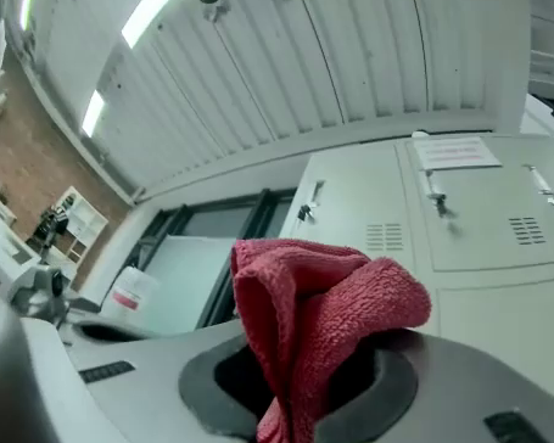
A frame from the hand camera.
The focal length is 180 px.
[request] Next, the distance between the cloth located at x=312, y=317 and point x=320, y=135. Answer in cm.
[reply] About 172.9 cm.
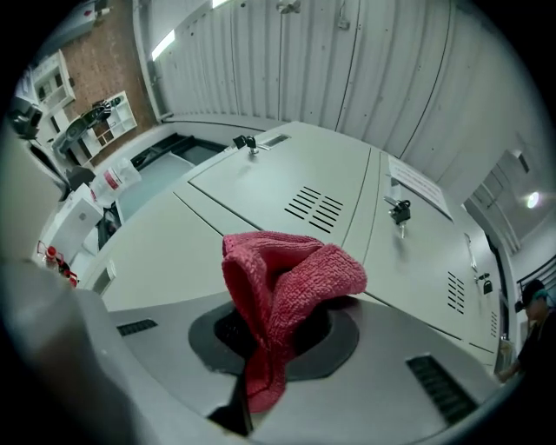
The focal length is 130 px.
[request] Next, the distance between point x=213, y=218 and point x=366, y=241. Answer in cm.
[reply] About 19.5 cm.
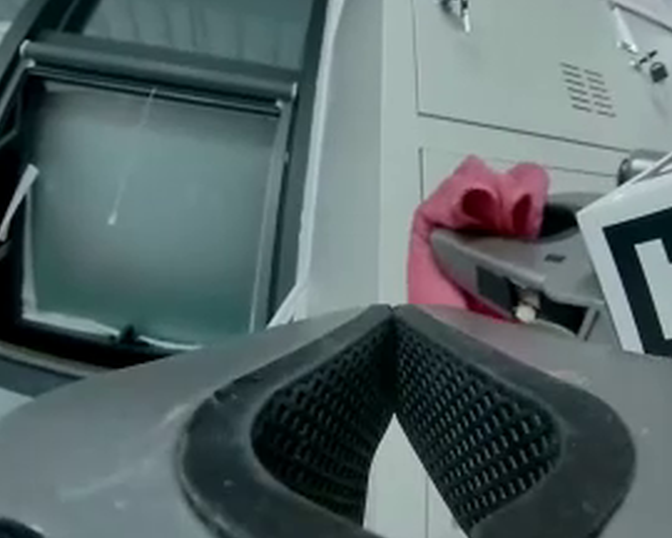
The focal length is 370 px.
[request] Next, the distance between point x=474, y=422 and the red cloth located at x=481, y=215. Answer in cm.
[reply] About 12.8 cm.
